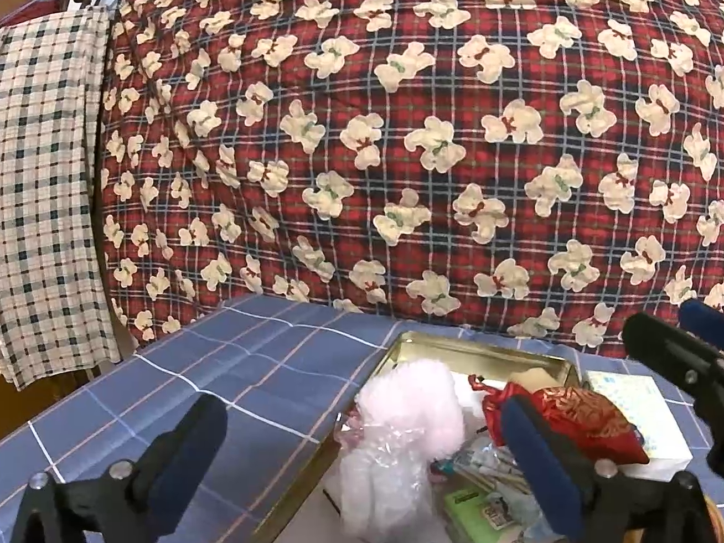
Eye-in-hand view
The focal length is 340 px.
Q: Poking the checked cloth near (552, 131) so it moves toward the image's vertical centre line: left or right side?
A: Right.
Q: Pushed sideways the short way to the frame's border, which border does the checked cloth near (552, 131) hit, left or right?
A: Right.
